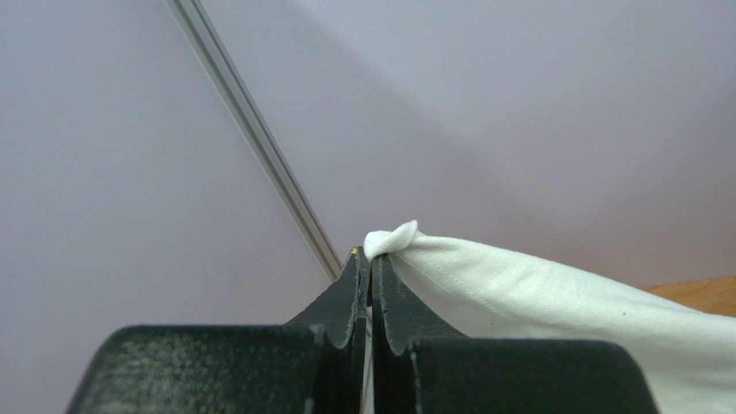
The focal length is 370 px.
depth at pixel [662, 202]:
613 mm
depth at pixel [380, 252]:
135 mm
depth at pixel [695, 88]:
505 mm
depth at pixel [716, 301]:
662 mm
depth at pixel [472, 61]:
522 mm
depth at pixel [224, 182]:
538 mm
